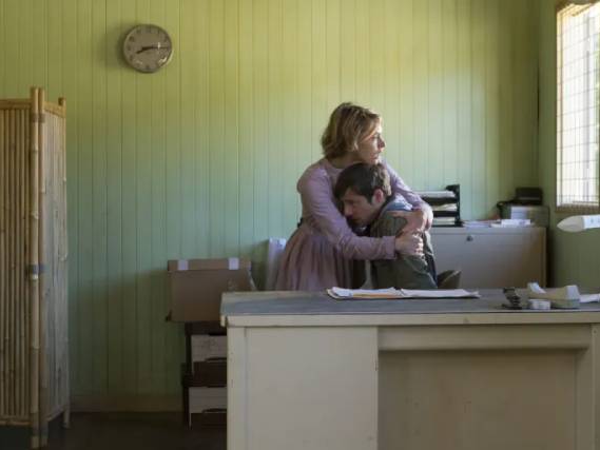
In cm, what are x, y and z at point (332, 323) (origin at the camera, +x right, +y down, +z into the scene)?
(9, 26, 227)

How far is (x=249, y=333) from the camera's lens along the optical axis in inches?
89.4

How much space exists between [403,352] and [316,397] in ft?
1.00

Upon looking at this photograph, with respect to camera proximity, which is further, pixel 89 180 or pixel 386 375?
pixel 89 180

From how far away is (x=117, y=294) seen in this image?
499 cm

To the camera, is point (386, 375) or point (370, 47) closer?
point (386, 375)

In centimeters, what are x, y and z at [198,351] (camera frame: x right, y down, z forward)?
(-56, 70, 471)

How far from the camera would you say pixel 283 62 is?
4.98 meters

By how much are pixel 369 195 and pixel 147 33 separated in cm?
236

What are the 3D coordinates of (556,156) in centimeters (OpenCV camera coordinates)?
(142, -38, 473)

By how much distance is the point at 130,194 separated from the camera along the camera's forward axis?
16.3 ft

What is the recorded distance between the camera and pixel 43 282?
4280mm

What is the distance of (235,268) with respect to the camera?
4.73 metres

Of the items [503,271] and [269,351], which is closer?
[269,351]

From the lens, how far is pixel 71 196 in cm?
495

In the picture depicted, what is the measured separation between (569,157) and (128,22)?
260cm

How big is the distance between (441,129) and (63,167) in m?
2.18

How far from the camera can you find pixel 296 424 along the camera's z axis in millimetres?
2279

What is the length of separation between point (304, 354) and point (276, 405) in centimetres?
15

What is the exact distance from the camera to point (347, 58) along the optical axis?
4.99 m

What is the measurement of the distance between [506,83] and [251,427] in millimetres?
3372
